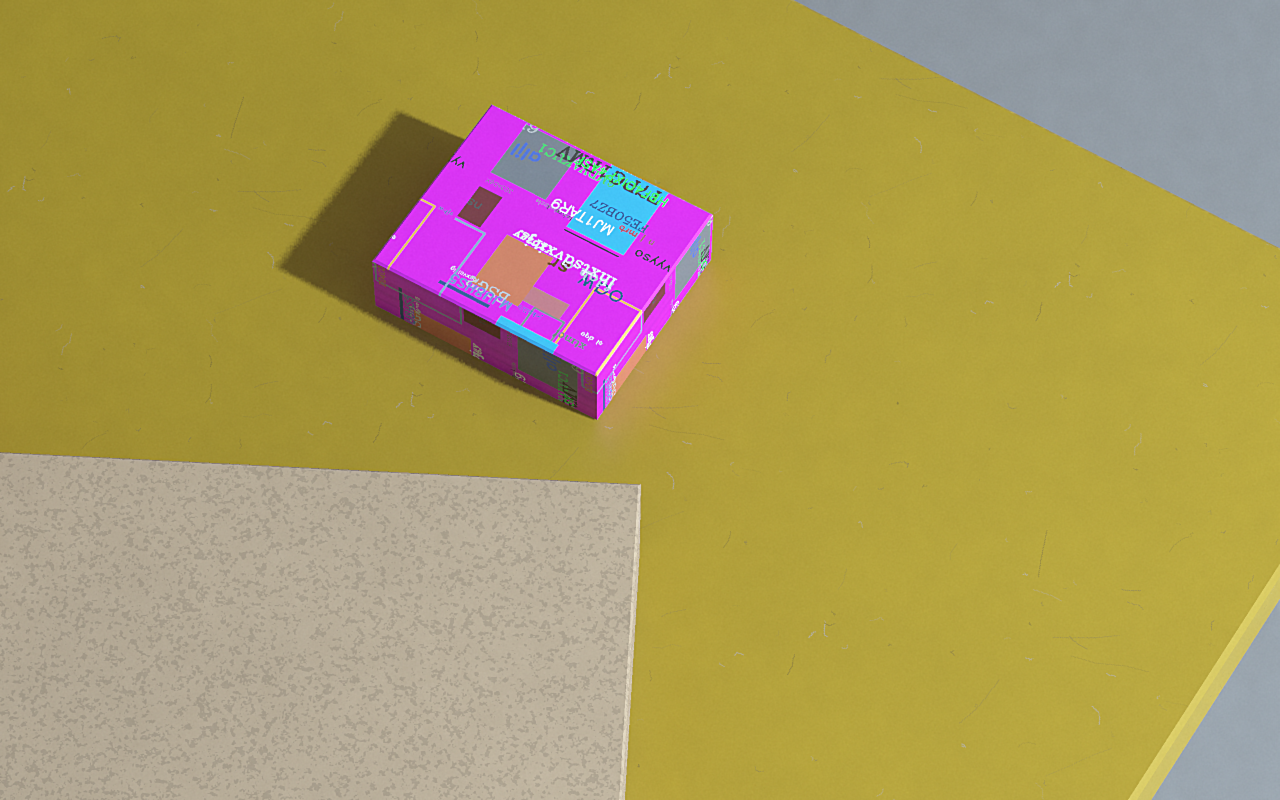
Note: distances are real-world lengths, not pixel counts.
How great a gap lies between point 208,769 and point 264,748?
0.059 feet

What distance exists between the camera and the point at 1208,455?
141.5 centimetres

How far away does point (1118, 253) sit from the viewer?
1.456 m

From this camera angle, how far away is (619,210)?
142.9 centimetres

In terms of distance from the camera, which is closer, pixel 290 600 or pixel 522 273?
pixel 290 600

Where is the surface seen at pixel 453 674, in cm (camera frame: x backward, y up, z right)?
(-131.7, -8.4, -5.7)

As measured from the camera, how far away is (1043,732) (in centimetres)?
136.0

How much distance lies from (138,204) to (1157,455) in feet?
1.158

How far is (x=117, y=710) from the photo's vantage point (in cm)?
130.9

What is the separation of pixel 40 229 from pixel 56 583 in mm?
170

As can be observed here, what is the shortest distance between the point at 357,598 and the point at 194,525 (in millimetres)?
58

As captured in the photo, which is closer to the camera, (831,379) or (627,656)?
(627,656)

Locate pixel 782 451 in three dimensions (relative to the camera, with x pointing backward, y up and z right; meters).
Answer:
(-1.414, -0.017, 0.047)

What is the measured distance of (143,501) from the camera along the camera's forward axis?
1348 millimetres

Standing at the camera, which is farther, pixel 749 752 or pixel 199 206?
pixel 199 206

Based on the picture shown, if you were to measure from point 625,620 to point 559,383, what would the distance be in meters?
0.115

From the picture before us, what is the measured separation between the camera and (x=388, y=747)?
1304 mm

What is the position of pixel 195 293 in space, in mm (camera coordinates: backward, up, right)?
(-1444, 36, -149)

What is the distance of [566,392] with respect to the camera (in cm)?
141.5

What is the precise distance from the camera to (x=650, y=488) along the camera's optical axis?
1406mm

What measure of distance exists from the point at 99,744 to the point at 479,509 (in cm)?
14.0
